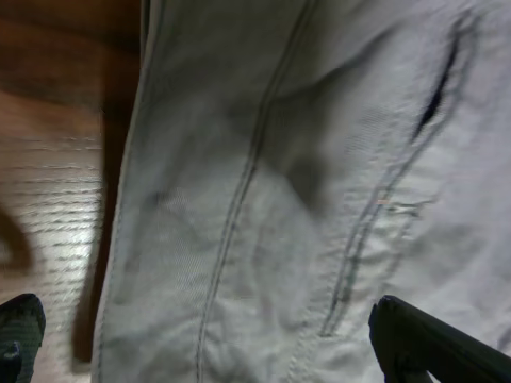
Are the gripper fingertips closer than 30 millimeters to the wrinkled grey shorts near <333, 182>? nope
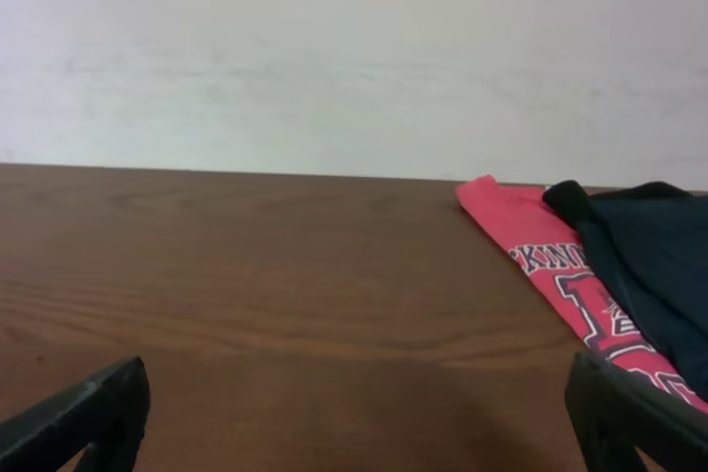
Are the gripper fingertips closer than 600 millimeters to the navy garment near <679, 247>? yep
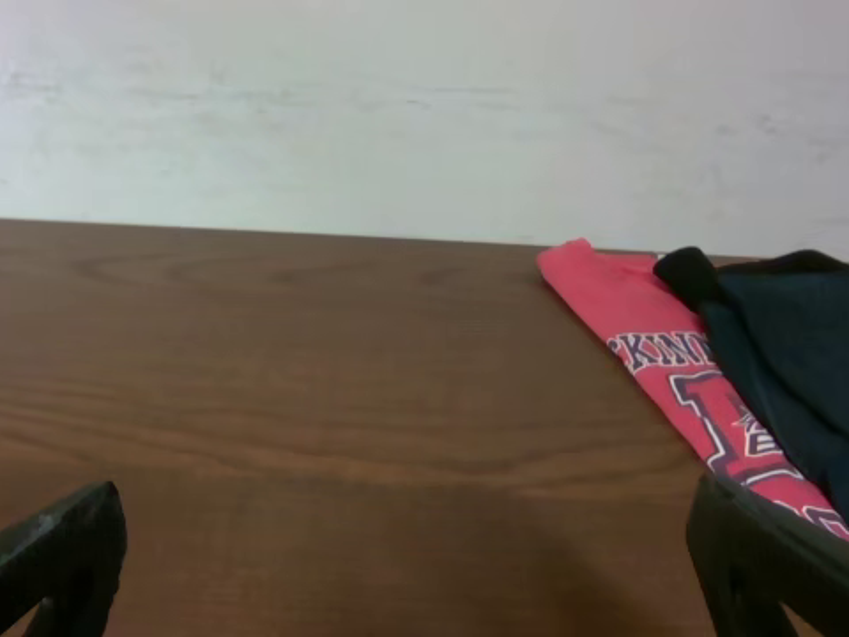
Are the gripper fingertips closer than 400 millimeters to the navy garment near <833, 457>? yep
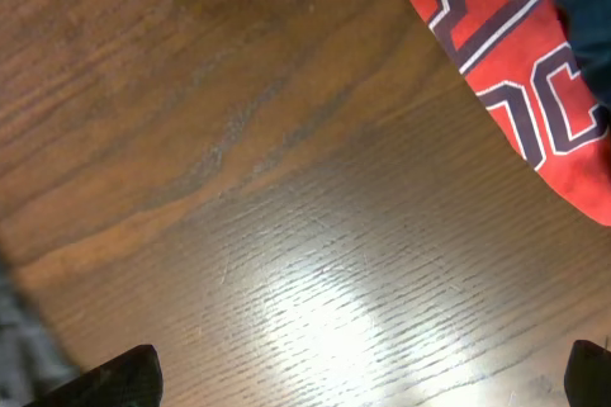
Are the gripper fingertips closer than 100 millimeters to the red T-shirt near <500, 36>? nope
